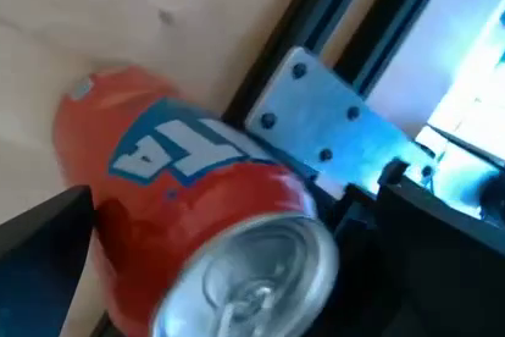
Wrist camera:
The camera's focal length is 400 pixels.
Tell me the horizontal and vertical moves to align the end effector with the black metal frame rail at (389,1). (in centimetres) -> 10.1 centimeters right; 4.7 centimeters up
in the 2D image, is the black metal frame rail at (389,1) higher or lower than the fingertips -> higher
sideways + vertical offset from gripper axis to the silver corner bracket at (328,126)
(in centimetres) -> 6.3 centimeters right; 2.3 centimeters down
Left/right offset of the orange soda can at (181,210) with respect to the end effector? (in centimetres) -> 1.6 centimeters left
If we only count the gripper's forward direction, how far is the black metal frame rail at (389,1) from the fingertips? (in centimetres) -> 15.8 centimeters
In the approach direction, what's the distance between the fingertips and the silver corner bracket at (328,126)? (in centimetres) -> 12.9 centimeters
